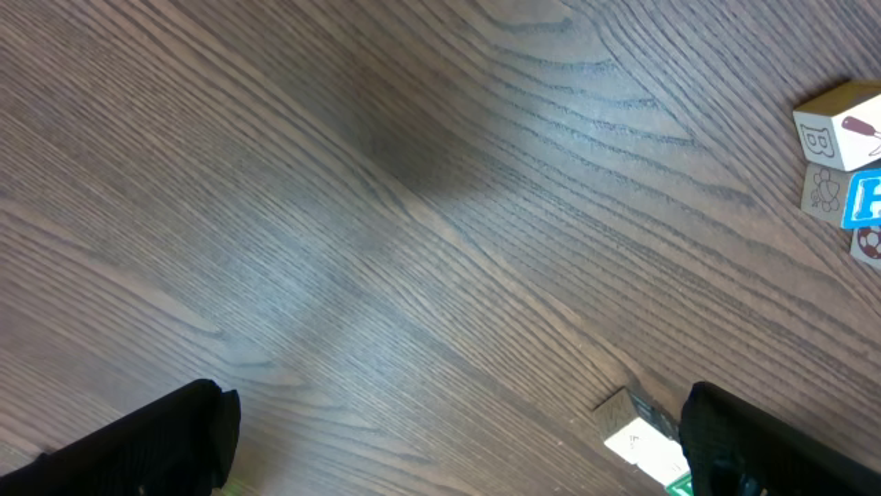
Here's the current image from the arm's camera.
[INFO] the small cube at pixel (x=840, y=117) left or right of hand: right
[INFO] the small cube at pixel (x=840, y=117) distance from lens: 206 mm
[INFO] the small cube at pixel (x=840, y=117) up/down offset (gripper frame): up: 36 mm
